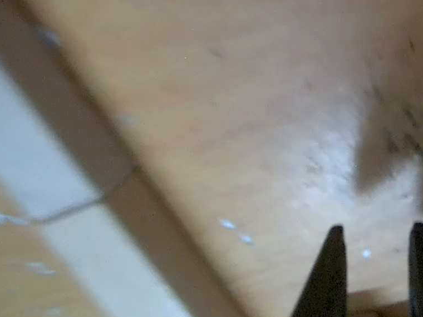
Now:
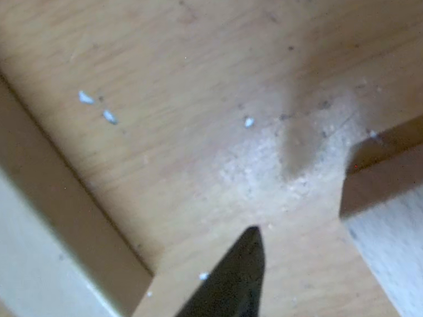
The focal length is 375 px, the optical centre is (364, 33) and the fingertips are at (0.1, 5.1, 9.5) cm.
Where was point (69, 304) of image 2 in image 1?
out of view
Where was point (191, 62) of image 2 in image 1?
[316, 202]
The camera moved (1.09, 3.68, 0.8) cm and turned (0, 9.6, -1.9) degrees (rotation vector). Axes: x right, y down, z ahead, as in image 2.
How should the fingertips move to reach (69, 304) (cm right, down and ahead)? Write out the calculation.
In image 1: out of view, so can't triangulate
Estimated depth ≈ 10.3 cm
Right of the camera ≈ -8.2 cm
Down from the camera ≈ 7.0 cm
From the fingertips = (right, down, depth) − fingertips = (-8.2, 7.0, 10.3) − (0.1, 5.1, 9.5) = (-8.3, 1.9, 0.8) cm
Would the fingertips close on that exact spot? no
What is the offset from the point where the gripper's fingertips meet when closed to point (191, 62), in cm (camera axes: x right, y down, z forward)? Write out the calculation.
In image 1: (316, 202)
Lens distortion: small
With the camera's turn undone = (316, 202) rotated by (0, -9.6, 1.9) degrees = (244, 206)
Disparity in y = 206 − 62 = 144 px
Pixels from centre = 206 − 33 = 173 px
Depth = (focal length × move down − pixels from centre × move ahead) ÷ disparity = (375 × 3.68 − 173 × 0.8) ÷ 144 = (1380 − 138.4) ÷ 144 = 1241.6 ÷ 144 = 8.6 cm
Right of the camera = (x − centre x) × depth ÷ focal length = (191 − 364) × 8.6 ÷ 375 = -4.0 cm
Down from the camera = (y − centre y) × depth ÷ focal length = (62 − 33) × 8.6 ÷ 375 = 0.7 cm
From the fingertips = (right, down, depth) − fingertips = (-4.0, 0.7, 8.6) − (0.1, 5.1, 9.5) = (-4.1, -4.4, -0.9) cm
Would the fingertips close on that exact spot? no
